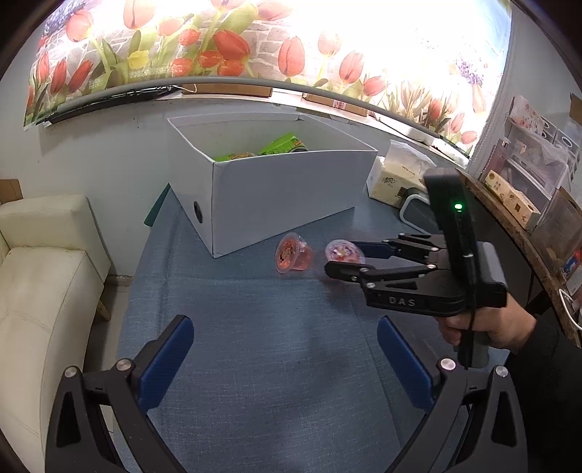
**Question:** How wide is the pink jelly cup at column 294, row 253 from the gripper's point of view in m?
**Answer:** 0.042 meters

**Question:** Estimate, in the real 3D scene, the distance from the white box at column 247, row 201 to the pink jelly cup at column 294, row 253. Use m.
**Answer:** 0.076 meters

